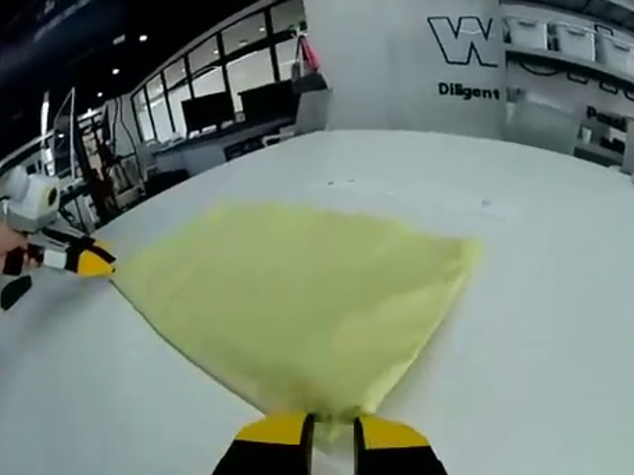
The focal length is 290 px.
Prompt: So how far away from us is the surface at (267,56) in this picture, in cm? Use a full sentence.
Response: The surface at (267,56) appears at a camera distance of 341.9 centimeters.

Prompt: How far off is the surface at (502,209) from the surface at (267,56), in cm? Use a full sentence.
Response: The vector from the surface at (267,56) to the surface at (502,209) has a length of 408.1 centimeters.

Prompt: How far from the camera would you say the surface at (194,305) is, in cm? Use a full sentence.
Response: As far as I can tell, the surface at (194,305) is 22.2 centimeters from the camera.

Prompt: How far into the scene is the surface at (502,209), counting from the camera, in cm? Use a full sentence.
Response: The surface at (502,209) sits 30.4 centimeters from the camera.

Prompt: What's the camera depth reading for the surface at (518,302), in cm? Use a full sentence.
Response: The range from the camera to the surface at (518,302) is 17.1 centimeters.

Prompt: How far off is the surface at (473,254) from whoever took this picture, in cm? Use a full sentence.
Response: The distance between the lens and the surface at (473,254) is 22.9 centimeters.

